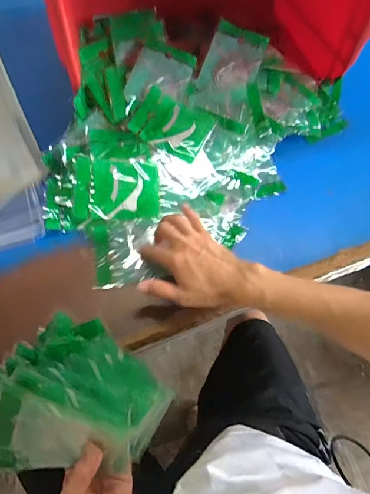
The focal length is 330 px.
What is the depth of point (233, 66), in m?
0.63
